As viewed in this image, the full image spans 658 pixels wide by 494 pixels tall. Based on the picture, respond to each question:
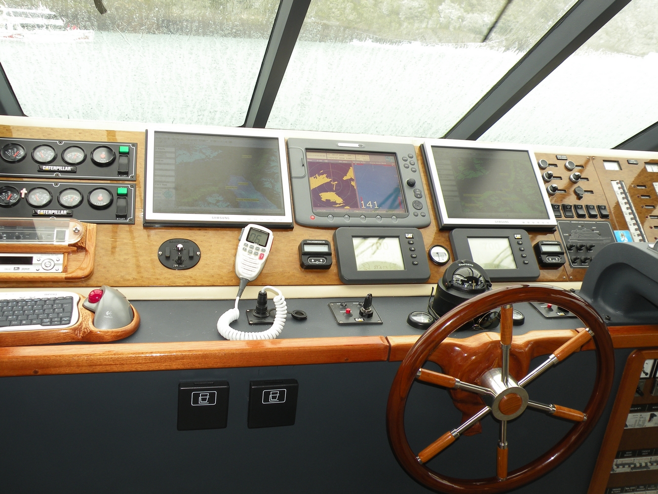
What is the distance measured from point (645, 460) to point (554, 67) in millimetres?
2131

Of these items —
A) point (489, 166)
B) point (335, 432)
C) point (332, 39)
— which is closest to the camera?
point (335, 432)

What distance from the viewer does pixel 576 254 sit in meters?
1.75

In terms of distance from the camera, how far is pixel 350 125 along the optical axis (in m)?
3.44

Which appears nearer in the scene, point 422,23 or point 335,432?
point 335,432

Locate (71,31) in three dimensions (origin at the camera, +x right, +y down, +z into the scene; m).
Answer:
(-1.31, -1.09, 2.30)

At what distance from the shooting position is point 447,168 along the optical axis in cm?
176

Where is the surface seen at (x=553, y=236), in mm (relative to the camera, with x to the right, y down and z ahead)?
(873, -41, 1767)

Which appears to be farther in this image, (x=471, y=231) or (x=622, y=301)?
(x=471, y=231)

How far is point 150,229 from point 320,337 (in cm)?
65

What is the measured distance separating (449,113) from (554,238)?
186 centimetres

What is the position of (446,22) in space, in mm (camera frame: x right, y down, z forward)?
(665, -1262, 2555)

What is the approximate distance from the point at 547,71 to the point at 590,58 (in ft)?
1.25

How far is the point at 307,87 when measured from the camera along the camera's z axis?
289 cm

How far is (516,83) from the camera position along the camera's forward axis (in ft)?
9.37

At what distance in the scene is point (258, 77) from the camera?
8.87ft

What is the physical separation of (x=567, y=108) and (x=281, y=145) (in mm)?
2749

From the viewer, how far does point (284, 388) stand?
3.66 feet

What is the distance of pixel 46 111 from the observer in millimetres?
2678

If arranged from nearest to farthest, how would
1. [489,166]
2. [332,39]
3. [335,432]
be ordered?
[335,432]
[489,166]
[332,39]

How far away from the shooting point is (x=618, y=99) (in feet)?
11.2

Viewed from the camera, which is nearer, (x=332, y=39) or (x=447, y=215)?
(x=447, y=215)

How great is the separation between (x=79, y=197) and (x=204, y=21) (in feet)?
4.61
